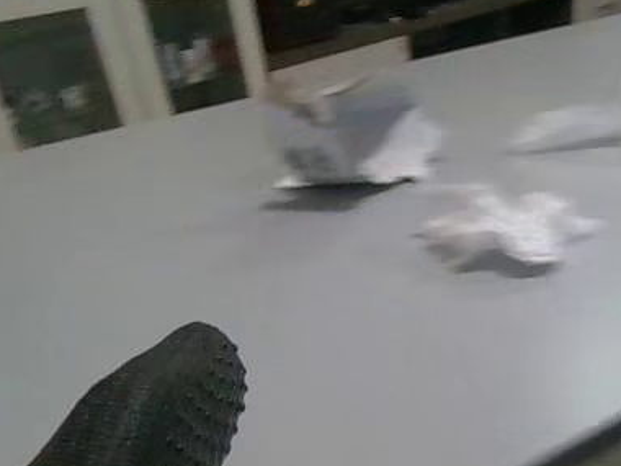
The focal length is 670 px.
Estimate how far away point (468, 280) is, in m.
0.355
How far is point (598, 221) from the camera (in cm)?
40.3
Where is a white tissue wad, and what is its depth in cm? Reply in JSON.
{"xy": [368, 115], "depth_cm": 55.3}
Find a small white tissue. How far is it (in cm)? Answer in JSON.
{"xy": [531, 229], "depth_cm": 37.2}
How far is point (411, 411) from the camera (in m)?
0.262
